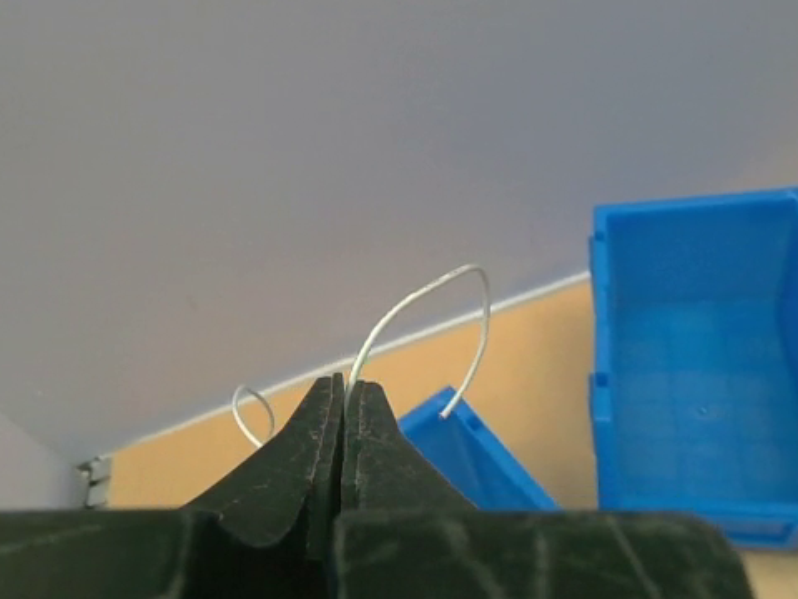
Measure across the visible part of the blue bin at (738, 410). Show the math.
True span ≈ 24.6 cm
Edge pixels: (721, 198), (752, 544)
Span in the image = √((752 − 721)² + (544 − 198)²) = 347 px
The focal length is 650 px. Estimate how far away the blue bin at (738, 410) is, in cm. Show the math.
Depth = focal length × true span ÷ span in the image = 650 × 24.6 ÷ 347 = 46.1 cm
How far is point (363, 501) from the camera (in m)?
0.08
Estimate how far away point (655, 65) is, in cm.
48.9
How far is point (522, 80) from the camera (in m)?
0.48
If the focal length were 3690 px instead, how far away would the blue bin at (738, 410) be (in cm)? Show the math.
Depth = focal length × true span ÷ span in the image = 3690 × 24.6 ÷ 347 = 261.6 cm
